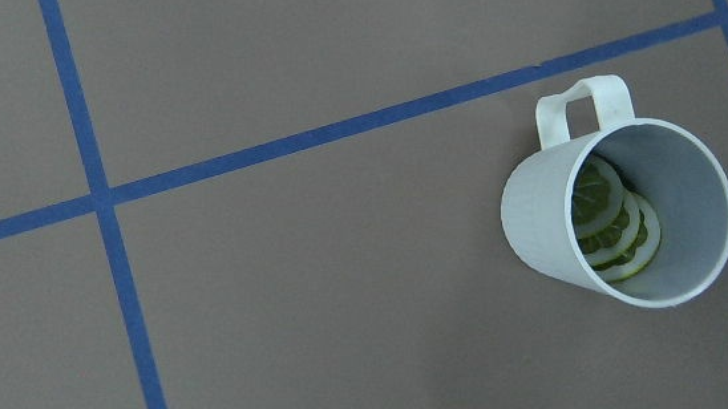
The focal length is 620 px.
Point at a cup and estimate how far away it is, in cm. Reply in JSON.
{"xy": [670, 166], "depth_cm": 31.5}
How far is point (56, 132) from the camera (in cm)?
34.7
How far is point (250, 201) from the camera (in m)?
0.357
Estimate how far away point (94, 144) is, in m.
0.349
